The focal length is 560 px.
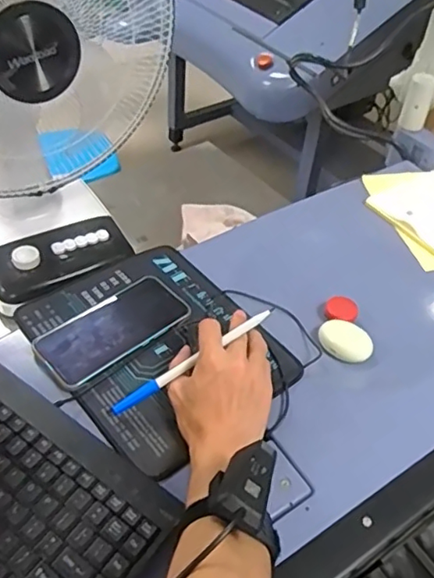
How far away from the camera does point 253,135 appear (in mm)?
2607

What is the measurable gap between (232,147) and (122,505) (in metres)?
2.33

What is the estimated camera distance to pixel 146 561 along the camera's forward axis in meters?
0.42

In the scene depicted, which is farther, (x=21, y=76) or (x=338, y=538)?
(x=21, y=76)

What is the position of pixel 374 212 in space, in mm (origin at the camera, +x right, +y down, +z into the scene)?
(220, -107, 779)

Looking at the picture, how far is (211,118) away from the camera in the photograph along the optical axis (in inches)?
97.96

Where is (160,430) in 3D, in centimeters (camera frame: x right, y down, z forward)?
(-5.3, 13.3, 51.7)

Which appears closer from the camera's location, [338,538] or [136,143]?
[338,538]

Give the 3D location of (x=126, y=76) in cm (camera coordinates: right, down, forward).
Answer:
(-14.2, -33.4, 88.5)

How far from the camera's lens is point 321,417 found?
0.55 metres

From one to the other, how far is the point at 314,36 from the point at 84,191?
738 mm

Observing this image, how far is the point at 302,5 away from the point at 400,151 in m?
0.80

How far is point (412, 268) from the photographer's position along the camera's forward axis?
2.350 feet

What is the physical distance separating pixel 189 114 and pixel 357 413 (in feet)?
6.79

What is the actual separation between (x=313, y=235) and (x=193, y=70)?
1.72 metres

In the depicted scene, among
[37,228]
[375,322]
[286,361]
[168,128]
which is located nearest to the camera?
[286,361]

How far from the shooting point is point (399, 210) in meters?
0.78

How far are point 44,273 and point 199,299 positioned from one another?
1.451ft

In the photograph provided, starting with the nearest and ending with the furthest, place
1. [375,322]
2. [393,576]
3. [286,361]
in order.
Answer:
[393,576], [286,361], [375,322]

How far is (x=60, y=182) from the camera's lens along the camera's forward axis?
93.1cm

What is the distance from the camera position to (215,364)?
49.0 centimetres

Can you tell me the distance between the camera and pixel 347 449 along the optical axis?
52.4cm

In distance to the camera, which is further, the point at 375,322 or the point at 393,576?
the point at 375,322
